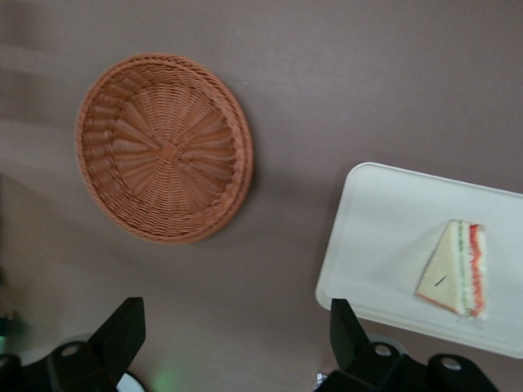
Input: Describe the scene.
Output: A round brown woven basket and a white rectangular tray sit on a plain greyish surface. A wedge-shaped sandwich rests on the tray. Black gripper parts are visible along the bottom edge.
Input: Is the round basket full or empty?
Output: It is empty.
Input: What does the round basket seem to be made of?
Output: Wicker
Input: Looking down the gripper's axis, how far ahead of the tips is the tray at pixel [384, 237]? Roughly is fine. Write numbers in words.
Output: three hundred forty-five millimetres
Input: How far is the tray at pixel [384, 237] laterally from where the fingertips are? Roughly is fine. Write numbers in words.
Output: right: two hundred eleven millimetres
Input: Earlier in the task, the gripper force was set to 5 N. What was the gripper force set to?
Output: The gripper force was set to 5 N.
